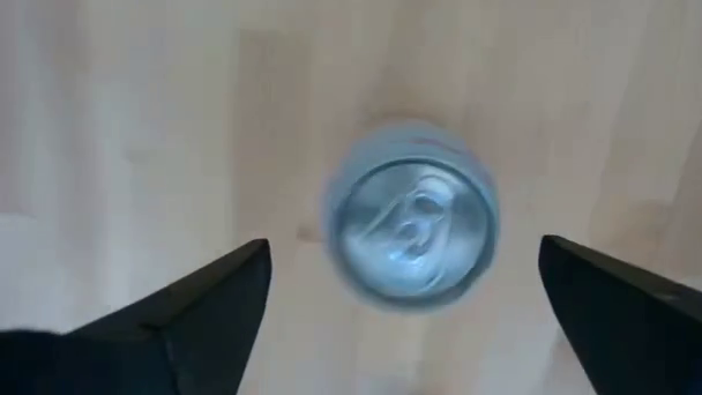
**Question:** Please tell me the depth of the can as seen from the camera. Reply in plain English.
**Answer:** The can appears at a camera distance of 4.9 inches.

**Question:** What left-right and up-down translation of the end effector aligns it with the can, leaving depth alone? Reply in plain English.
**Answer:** In its own frame, the gripper should go toward the can by 0.1 inches right and 0.2 inches up.

